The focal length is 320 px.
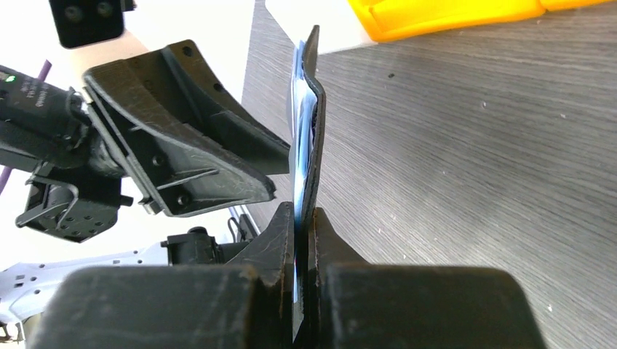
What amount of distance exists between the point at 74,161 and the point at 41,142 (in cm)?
2.6

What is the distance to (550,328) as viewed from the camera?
167 millimetres

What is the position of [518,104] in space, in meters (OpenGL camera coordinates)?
(0.120, 0.041, -0.180)

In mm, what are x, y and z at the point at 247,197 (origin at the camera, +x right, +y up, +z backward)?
(-37, -13, -184)

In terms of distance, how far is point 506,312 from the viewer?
31 millimetres

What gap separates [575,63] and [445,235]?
0.13 metres

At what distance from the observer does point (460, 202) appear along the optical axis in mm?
213

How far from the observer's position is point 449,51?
220mm

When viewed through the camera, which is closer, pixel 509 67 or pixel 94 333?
pixel 94 333

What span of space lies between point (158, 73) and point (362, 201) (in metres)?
0.20

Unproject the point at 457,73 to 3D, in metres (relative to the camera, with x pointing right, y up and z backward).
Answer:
(0.101, 0.070, -0.215)

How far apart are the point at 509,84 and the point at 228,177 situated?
17.4cm

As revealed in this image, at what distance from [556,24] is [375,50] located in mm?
147

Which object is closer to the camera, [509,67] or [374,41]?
[509,67]

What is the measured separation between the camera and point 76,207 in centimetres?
26.6

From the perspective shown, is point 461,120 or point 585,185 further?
point 461,120

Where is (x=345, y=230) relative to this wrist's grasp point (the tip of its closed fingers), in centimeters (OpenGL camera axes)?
(4.0, -4.0, -18.1)

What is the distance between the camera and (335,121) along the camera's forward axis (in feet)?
1.14

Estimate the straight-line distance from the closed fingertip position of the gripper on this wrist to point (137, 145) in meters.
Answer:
0.12

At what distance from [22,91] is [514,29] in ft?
1.04

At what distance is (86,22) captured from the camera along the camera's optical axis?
18.3cm

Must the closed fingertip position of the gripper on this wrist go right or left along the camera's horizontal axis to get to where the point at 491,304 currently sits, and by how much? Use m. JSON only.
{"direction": "right", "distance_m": 0.021}

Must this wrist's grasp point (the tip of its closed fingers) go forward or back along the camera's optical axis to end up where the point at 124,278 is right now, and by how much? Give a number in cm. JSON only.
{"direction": "back", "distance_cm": 11.7}

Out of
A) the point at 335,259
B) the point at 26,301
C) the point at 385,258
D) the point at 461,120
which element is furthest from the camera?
the point at 26,301

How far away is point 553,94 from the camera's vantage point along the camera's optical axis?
0.17 metres

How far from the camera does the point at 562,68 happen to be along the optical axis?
16.2 centimetres

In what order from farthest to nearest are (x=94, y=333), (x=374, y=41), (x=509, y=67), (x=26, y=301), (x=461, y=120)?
1. (x=26, y=301)
2. (x=374, y=41)
3. (x=461, y=120)
4. (x=509, y=67)
5. (x=94, y=333)
